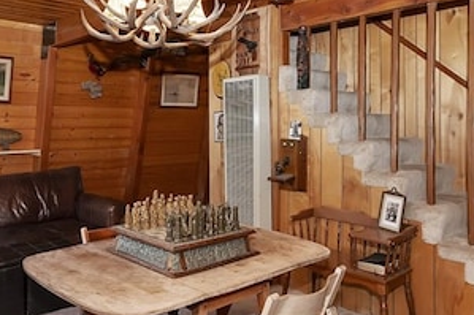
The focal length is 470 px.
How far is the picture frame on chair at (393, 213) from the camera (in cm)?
307.8
